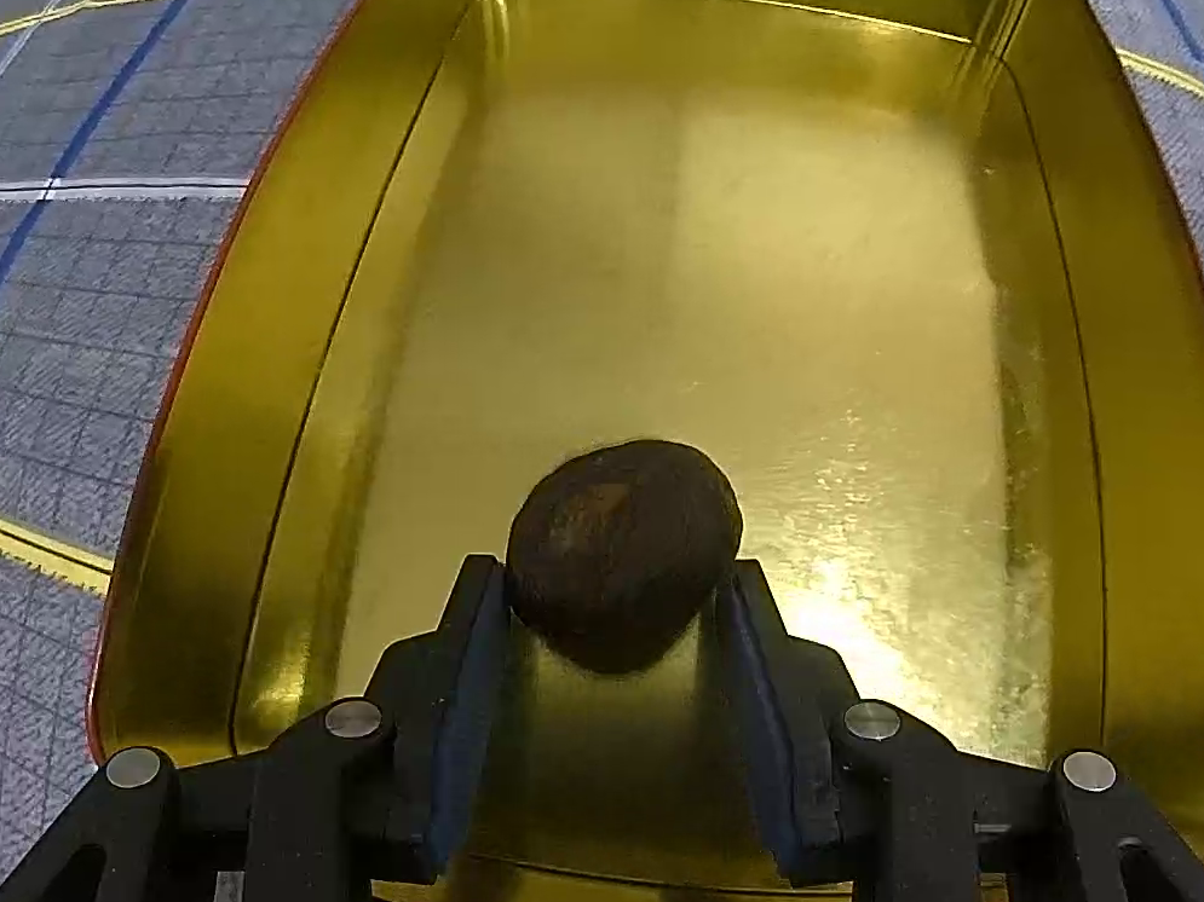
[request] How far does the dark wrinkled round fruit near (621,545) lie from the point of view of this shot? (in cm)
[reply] 10.8
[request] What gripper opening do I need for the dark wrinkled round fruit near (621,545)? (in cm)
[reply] 3.3
